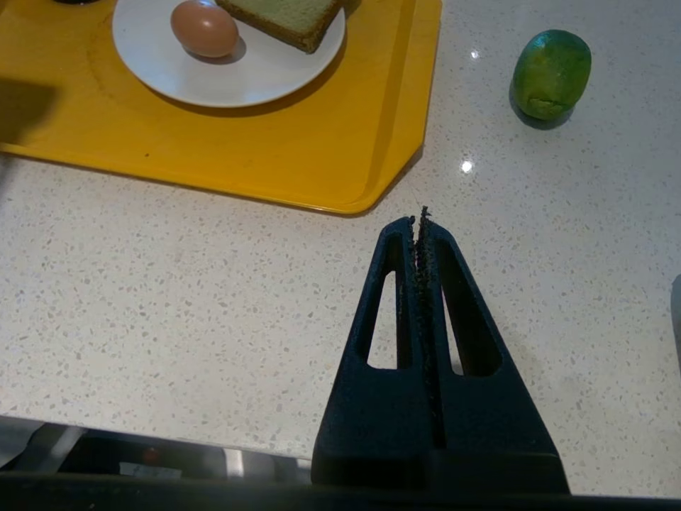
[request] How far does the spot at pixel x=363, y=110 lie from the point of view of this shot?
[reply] Approx. 356mm.
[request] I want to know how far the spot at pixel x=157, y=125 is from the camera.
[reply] Approx. 358mm.
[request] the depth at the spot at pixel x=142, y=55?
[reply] Approx. 375mm.
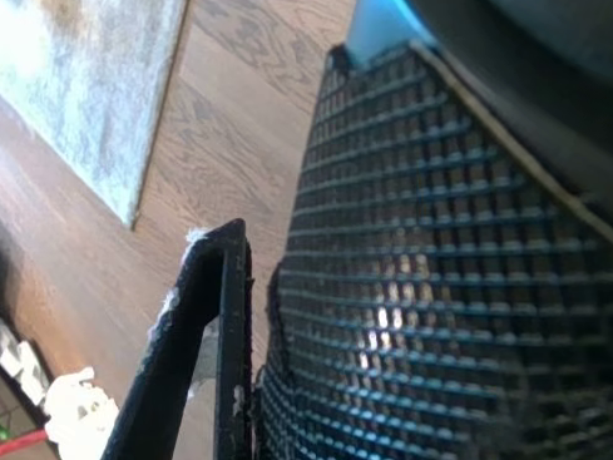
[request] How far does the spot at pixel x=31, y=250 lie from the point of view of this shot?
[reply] Approx. 2587mm.
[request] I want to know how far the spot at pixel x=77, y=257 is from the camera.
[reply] Approx. 2387mm.
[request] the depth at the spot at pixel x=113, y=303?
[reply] Approx. 2299mm.
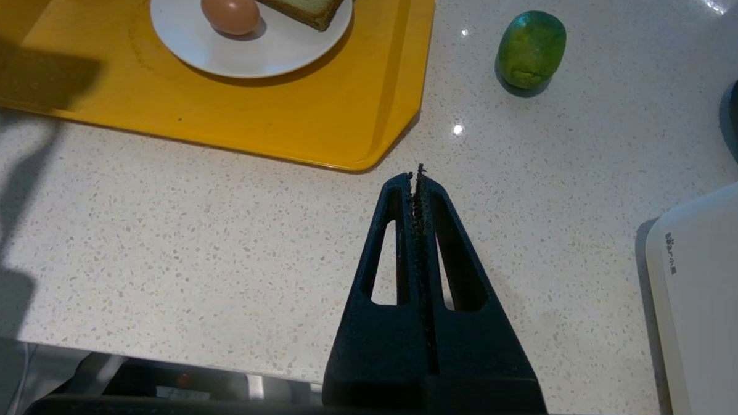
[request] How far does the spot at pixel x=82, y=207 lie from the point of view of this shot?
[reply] Approx. 306mm.
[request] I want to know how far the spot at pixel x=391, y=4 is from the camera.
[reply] Approx. 388mm.
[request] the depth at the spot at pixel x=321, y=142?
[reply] Approx. 333mm.
